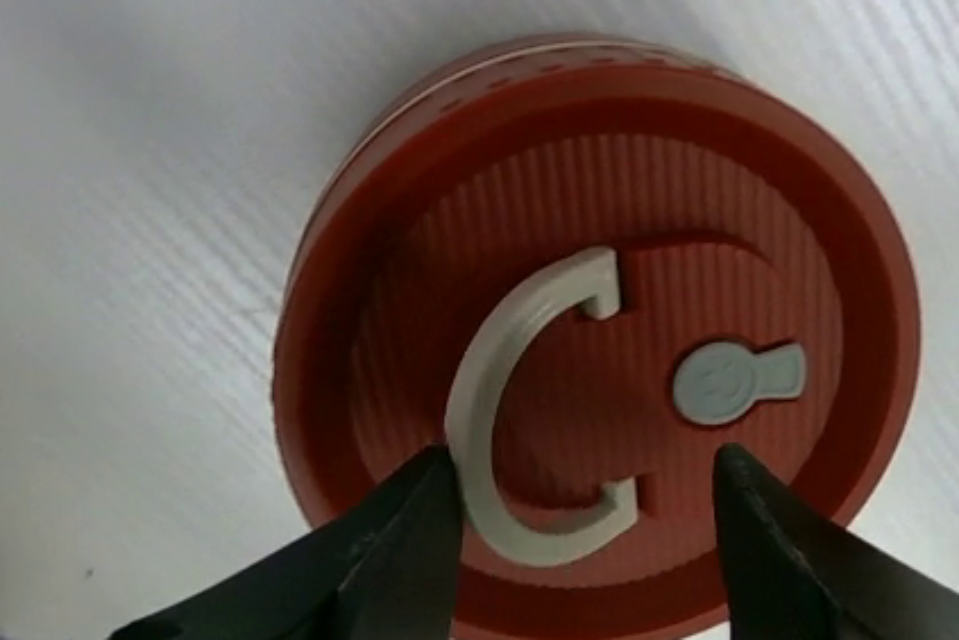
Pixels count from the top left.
tool tip to the white loop handle @ (581, 282) along axis (mm): 19
